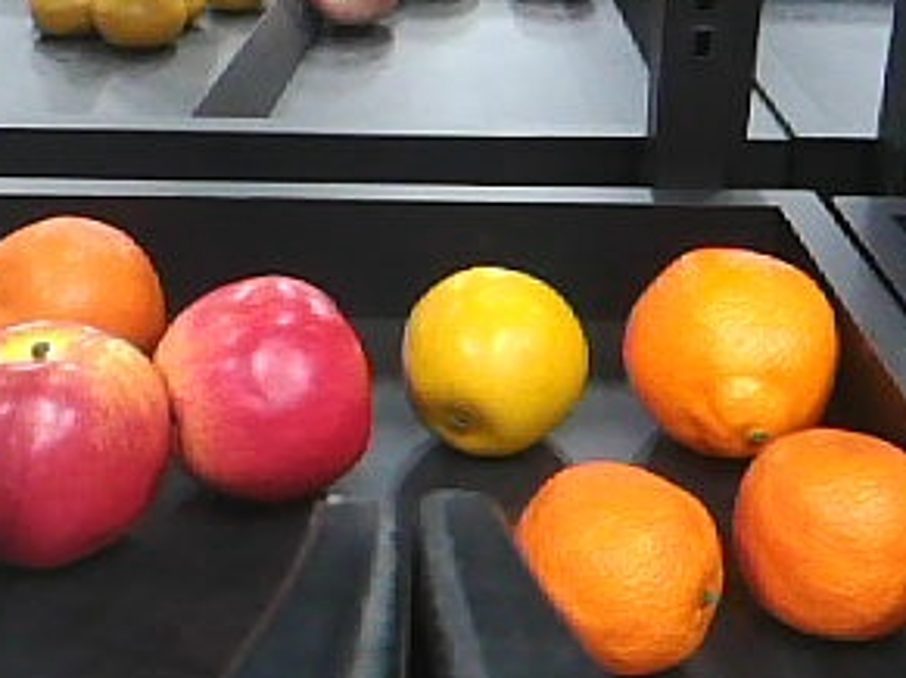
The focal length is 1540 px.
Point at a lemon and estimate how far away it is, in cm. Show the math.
Pixel: (499, 356)
Opposite edges: (451, 274), (535, 441)
Size in pixels = √((535 − 451)² + (441 − 274)²) = 187 px
True size ≈ 8.4 cm
Distance = focal length × true size ÷ size in pixels = 1540 × 8.4 ÷ 187 = 69.2 cm
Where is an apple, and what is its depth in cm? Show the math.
Pixel: (263, 362)
Opposite edges: (242, 282), (297, 499)
Size in pixels = √((297 − 242)² + (499 − 282)²) = 224 px
True size ≈ 9.3 cm
Distance = focal length × true size ÷ size in pixels = 1540 × 9.3 ÷ 224 = 63.9 cm
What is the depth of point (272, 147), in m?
0.922
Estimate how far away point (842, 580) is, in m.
0.557
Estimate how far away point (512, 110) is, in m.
1.163
